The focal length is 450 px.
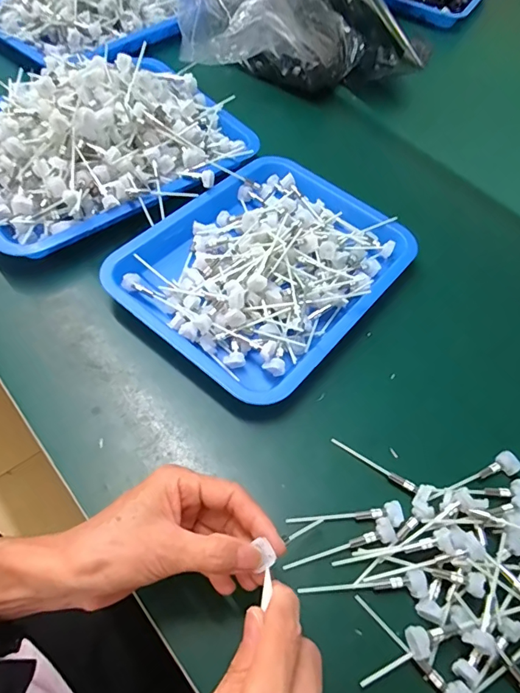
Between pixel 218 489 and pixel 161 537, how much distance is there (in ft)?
0.15

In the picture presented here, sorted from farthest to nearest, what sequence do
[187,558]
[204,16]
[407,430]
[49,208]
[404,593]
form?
[204,16]
[49,208]
[407,430]
[404,593]
[187,558]

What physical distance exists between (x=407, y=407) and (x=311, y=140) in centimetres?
48.7

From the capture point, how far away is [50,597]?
0.25 m

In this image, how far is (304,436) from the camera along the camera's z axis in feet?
1.30

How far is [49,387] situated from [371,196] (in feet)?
1.79

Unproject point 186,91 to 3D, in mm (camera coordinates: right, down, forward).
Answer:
(-96, -332, 589)

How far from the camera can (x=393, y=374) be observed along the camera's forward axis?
43.8 cm

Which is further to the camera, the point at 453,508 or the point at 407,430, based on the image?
the point at 407,430

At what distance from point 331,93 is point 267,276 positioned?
0.44m

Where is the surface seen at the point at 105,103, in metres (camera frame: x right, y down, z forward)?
(-0.172, -0.272, 0.505)

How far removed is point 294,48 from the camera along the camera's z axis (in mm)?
632

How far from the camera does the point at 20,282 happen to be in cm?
47.5

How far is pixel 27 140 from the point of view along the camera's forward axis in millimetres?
472

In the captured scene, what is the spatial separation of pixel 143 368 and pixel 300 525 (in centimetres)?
19.4

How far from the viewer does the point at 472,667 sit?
30.1 centimetres

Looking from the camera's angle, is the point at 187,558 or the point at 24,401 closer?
the point at 187,558

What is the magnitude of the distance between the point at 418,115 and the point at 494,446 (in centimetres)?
52.1

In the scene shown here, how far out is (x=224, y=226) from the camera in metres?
0.50

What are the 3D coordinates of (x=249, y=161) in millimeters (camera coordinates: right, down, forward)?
(-13, -225, 549)

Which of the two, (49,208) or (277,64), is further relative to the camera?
(277,64)

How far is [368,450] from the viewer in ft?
1.28

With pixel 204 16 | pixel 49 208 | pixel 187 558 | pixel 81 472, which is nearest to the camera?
pixel 187 558
